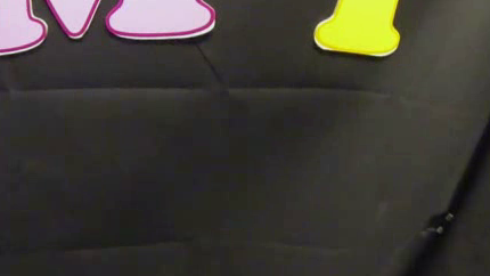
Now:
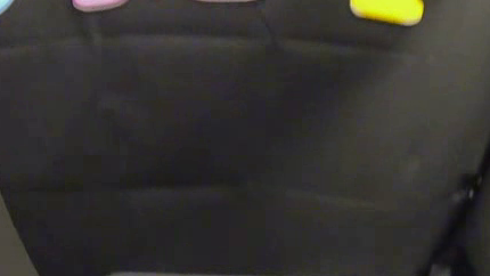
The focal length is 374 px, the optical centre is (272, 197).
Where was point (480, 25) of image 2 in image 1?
[461, 55]
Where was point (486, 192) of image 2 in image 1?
[456, 229]
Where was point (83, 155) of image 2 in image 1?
[16, 220]
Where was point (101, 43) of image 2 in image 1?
[20, 98]
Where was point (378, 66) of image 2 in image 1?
[345, 109]
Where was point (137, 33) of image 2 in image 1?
[60, 86]
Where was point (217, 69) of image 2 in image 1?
[154, 121]
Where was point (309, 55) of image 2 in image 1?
[263, 100]
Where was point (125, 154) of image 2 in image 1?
[61, 218]
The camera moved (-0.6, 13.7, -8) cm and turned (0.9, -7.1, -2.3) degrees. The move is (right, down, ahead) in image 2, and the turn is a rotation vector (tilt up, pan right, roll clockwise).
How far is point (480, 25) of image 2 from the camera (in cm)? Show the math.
Same point in image 1: (461, 55)
Lens distortion: too large to triangulate
Depth ≈ 61.1 cm
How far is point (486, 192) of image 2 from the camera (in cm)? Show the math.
Same point in image 1: (456, 229)
Lens distortion: too large to triangulate
Depth ≈ 81.8 cm
